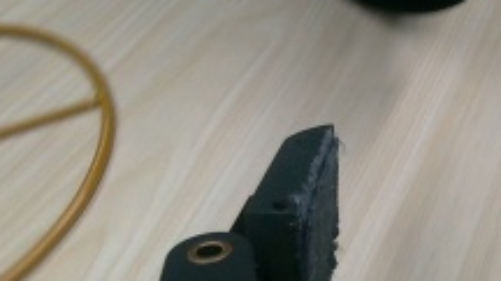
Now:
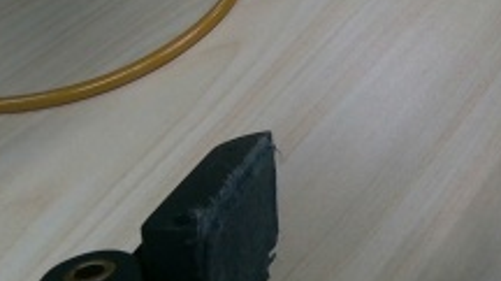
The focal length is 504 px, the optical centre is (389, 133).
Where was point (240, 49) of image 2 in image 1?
[106, 239]
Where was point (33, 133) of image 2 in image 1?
out of view
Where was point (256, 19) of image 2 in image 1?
[121, 200]
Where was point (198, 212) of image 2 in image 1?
on the gripper
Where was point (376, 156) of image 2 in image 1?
out of view
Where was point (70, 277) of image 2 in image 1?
on the gripper
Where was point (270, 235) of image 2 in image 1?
on the gripper
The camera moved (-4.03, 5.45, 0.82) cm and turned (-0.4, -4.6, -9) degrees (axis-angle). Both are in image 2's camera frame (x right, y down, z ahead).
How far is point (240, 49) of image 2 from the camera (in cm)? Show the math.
Match in image 1: (106, 239)
Lens distortion: small
Without the rotation = (106, 239) rotated by (0.4, 4.6, 9) degrees = (145, 191)
Shift in y = 191 - 49 = 142 px
Pixels from centre = 191 - 133 = 58 px
Depth = (focal length × move down - pixels from centre × move ahead) / shift = (504 × 5.45 - 58 × 0.82) / 142 = (2746.8 - 47.56) / 142 = 2699.24 / 142 = 19.0 cm
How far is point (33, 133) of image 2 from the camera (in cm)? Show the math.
Match in image 1: out of view, so can't triangulate
Depth by eye ≈ 16.6 cm
